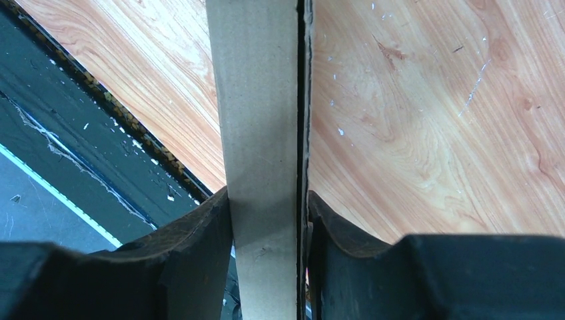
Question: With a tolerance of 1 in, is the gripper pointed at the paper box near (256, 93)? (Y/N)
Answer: N

